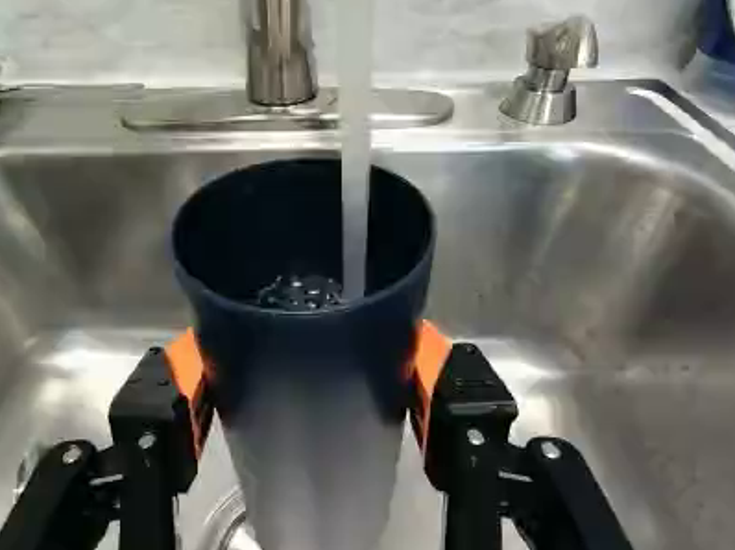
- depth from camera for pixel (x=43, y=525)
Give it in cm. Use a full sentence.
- The depth of pixel (x=43, y=525) is 9.5 centimetres.
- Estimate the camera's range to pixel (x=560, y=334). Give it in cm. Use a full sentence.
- The distance from the camera to pixel (x=560, y=334) comes out to 39.9 centimetres.
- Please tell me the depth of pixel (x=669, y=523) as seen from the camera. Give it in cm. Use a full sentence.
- Pixel (x=669, y=523) appears at a camera distance of 31.9 centimetres.
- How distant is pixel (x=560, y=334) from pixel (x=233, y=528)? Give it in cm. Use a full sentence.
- The estimated distance from pixel (x=560, y=334) to pixel (x=233, y=528) is 30.4 centimetres.
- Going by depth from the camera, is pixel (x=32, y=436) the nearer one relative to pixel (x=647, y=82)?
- yes
